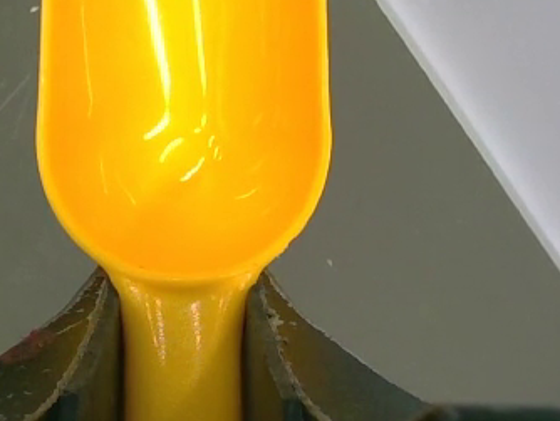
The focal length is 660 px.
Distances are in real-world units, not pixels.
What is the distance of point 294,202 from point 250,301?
2.1cm

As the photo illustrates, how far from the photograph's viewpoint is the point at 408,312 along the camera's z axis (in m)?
0.544

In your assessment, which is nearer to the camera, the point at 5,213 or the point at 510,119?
the point at 5,213

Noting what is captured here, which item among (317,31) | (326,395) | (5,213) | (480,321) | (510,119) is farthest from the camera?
(510,119)

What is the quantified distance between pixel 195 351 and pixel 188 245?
0.019 meters

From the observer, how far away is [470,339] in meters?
0.581

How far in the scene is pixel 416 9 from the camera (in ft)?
2.087

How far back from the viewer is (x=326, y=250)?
1.664 ft

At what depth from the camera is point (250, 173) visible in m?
0.131

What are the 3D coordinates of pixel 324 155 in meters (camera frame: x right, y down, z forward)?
(0.008, -0.011, 0.130)

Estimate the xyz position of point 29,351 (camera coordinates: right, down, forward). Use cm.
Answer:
(-3.5, 2.0, 9.0)

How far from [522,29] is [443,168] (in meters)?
0.139

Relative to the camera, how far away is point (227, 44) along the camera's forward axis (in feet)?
0.467

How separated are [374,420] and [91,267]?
344 mm

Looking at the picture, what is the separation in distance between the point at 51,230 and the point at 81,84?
0.901 feet

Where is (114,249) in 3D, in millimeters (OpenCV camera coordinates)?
(-30, 7, 118)

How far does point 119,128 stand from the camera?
13.1 centimetres

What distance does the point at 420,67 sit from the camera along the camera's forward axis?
2.059 ft

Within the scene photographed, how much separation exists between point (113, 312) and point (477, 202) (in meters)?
0.561

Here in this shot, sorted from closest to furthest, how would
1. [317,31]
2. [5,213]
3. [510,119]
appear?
[317,31] → [5,213] → [510,119]

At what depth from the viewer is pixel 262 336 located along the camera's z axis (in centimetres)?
10.1

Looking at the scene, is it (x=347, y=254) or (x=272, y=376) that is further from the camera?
(x=347, y=254)

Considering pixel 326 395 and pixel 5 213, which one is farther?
pixel 5 213
